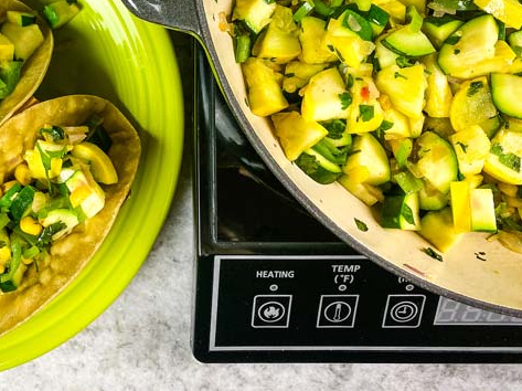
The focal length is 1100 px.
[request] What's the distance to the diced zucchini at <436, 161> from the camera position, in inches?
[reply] About 19.7 inches.
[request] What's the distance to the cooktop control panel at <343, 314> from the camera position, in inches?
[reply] About 22.5 inches.
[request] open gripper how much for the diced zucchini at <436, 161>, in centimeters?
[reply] I'd estimate 2.0 centimeters.
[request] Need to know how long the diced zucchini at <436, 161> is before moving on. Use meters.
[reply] close to 0.029 meters
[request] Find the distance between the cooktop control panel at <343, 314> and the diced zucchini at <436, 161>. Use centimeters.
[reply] That's roughly 11.2 centimeters.
